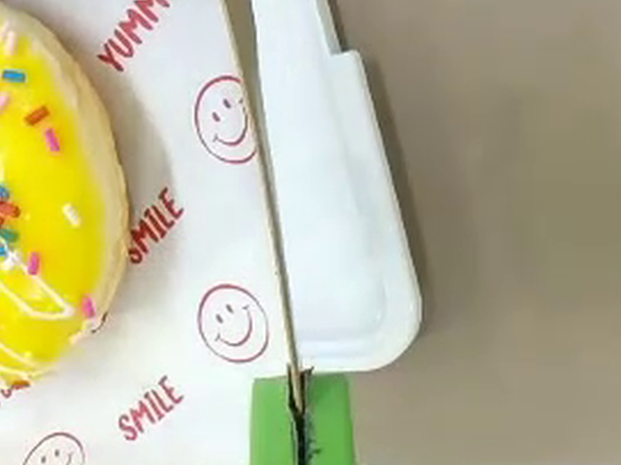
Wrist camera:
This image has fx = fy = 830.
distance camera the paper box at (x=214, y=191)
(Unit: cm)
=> I'd say 16.5 cm.
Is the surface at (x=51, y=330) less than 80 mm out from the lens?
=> Nope
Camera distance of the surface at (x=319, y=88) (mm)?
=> 464 mm, roughly.
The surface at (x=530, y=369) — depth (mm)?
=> Looks like 459 mm.
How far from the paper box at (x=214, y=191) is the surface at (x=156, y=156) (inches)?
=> I'd say 0.6 in.
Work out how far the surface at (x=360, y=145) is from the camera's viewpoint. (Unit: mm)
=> Roughly 443 mm.
